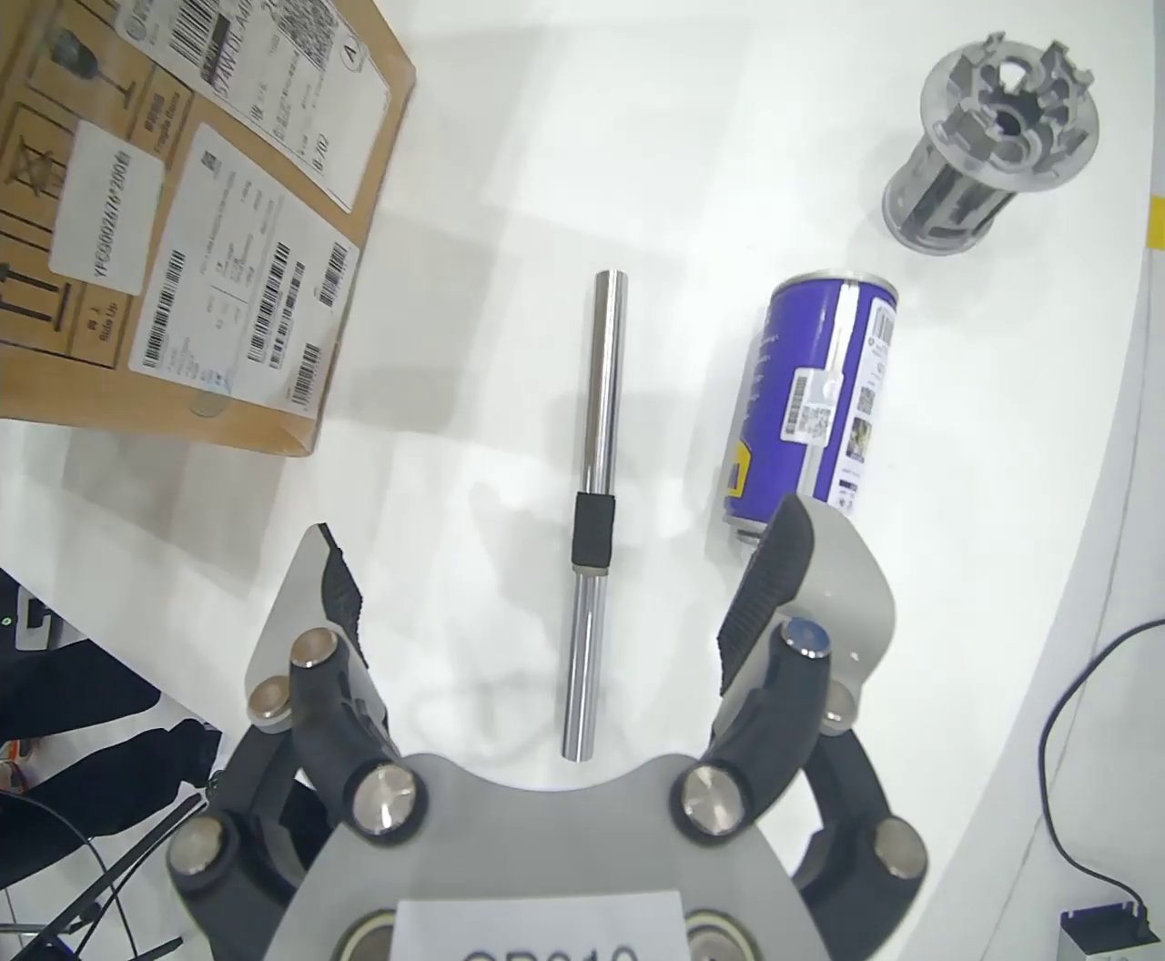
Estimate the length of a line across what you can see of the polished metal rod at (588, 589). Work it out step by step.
Physical size ≈ 23.2 cm
Edge pixels: (575, 762), (613, 270)
Size in the image = √((613 − 575)² + (762 − 270)²) = 493 px
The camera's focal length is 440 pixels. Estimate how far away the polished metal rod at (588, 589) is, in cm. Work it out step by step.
Depth = focal length × physical size / size in the image = 440 × 23.2 / 493 = 20.7 cm
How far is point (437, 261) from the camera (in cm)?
24.0
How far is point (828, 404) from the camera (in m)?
0.151
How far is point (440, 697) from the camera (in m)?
0.234
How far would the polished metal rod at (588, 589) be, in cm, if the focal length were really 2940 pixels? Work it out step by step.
Depth = focal length × physical size / size in the image = 2940 × 23.2 / 493 = 138.4 cm
